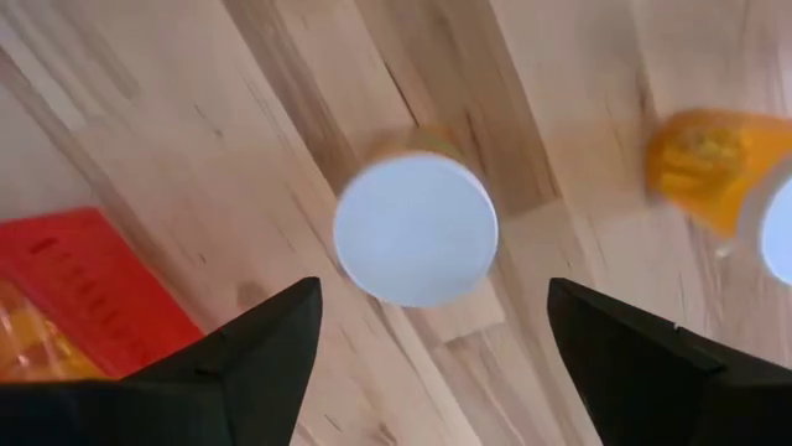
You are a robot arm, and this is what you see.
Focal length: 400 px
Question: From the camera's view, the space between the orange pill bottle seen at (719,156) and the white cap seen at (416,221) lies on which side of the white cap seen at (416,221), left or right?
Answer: right

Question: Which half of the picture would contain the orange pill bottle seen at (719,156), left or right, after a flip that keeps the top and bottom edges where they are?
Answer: left

